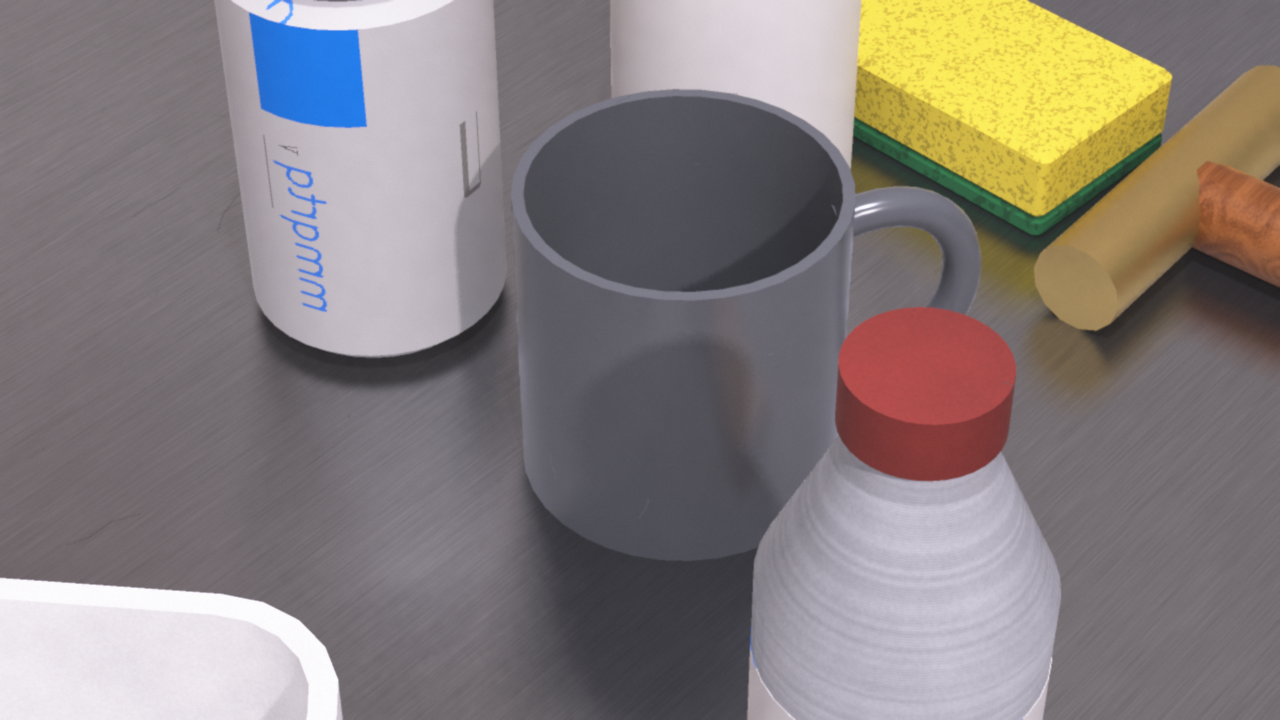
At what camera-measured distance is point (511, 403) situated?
676mm

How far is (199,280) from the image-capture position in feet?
2.346

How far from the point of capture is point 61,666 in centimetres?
55.5

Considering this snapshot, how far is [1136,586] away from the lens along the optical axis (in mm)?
625

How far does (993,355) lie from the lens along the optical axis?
0.430 m

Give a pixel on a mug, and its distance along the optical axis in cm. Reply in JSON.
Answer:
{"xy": [700, 372], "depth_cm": 59.1}

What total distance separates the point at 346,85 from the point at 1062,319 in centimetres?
21.2

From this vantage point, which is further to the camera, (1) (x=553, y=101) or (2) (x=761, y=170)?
(1) (x=553, y=101)

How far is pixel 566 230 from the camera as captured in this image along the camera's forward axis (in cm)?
64.6

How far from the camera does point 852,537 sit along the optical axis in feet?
1.435

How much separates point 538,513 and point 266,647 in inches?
4.75

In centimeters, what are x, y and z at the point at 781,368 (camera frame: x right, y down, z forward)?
(3.3, 0.2, 59.9)

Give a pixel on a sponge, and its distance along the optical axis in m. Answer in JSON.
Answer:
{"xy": [1005, 103], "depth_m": 0.729}

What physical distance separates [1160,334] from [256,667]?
0.921 ft

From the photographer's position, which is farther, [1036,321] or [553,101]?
[553,101]

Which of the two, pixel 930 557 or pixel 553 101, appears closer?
pixel 930 557

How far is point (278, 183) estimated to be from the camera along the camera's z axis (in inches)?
25.63

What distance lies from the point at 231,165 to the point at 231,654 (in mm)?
244

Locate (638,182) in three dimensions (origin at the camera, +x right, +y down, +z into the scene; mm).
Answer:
(0, -46, 651)
